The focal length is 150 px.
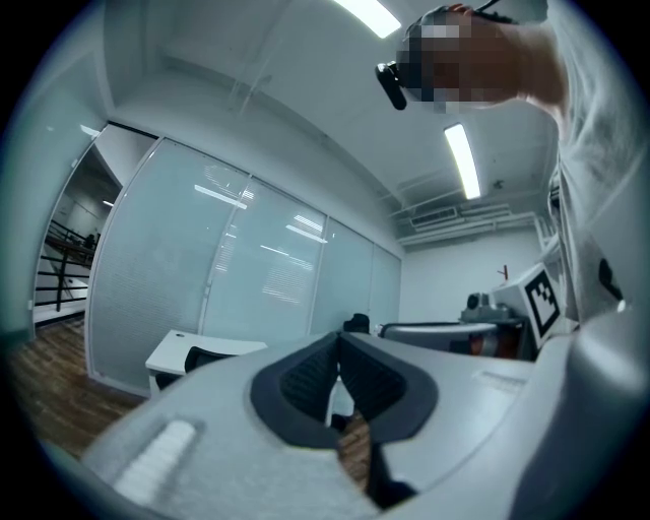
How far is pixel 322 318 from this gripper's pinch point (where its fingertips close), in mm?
1937

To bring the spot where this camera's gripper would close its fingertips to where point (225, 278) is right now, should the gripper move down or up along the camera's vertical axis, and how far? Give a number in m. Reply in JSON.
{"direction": "down", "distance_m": 0.122}

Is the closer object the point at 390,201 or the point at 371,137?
the point at 371,137

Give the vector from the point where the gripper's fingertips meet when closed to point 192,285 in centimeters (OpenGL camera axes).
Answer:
(-120.3, -17.3, -96.9)

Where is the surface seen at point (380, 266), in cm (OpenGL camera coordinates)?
(100.8, -12.3, -287.3)

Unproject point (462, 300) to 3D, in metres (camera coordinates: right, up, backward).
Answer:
(2.529, -0.752, -2.290)

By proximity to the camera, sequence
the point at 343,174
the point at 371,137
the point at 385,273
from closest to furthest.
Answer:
the point at 371,137 → the point at 343,174 → the point at 385,273

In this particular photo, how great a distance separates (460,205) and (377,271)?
2.088 metres

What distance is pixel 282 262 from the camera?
1680mm

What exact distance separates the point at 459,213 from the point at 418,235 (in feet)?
3.024

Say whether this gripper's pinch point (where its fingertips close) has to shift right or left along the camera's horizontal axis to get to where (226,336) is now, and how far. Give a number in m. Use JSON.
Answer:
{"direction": "left", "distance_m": 0.959}

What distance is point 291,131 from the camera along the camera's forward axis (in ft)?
6.261

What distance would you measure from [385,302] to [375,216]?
1.728 meters

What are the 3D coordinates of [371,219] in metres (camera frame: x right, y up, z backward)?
(0.839, 0.793, -2.881)

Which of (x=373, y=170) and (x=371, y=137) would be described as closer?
(x=371, y=137)

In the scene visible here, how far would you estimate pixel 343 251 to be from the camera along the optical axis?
2321 mm

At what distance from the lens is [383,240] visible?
10.087 ft

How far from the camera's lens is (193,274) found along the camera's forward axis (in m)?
1.097

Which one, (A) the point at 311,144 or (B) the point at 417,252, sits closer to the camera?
(A) the point at 311,144

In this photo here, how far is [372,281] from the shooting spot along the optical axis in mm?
2657

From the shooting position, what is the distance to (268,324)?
4.840 ft

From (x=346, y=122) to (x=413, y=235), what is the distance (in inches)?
104.87

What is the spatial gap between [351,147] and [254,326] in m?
2.753

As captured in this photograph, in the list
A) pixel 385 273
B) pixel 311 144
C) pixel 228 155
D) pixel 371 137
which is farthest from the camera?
pixel 385 273

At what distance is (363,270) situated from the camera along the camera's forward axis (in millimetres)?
2560

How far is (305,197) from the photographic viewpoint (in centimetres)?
196.8

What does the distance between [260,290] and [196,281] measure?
2.019 ft
